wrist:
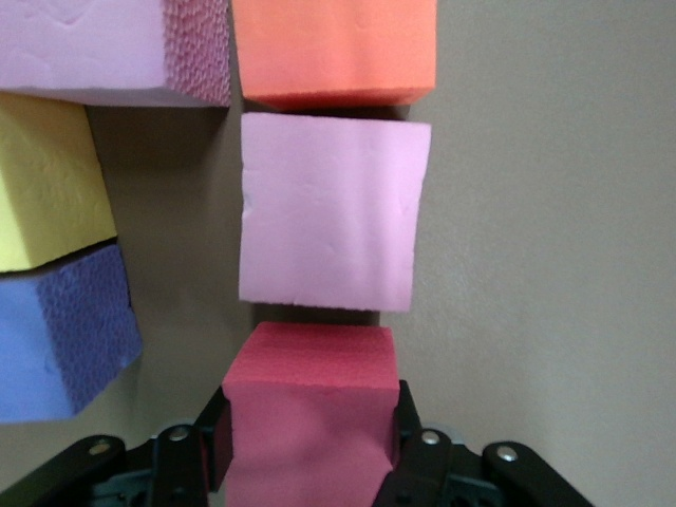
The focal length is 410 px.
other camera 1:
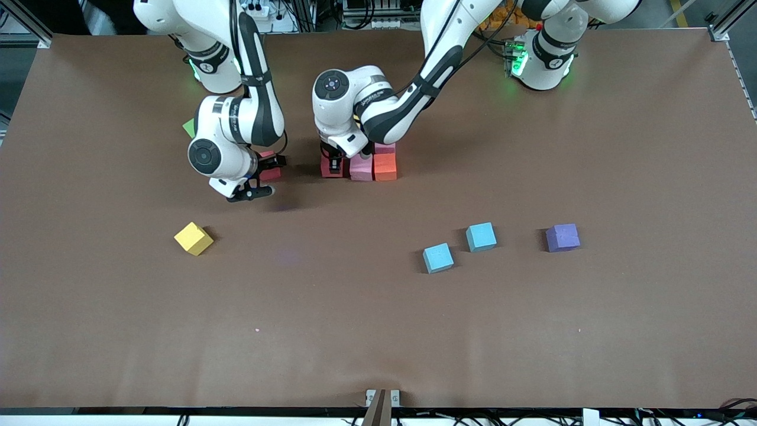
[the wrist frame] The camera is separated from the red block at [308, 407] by 135 millimetres.
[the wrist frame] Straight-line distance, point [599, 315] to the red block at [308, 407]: 150 millimetres.
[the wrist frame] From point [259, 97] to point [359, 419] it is 108 millimetres.
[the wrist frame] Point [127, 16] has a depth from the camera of 119 millimetres.
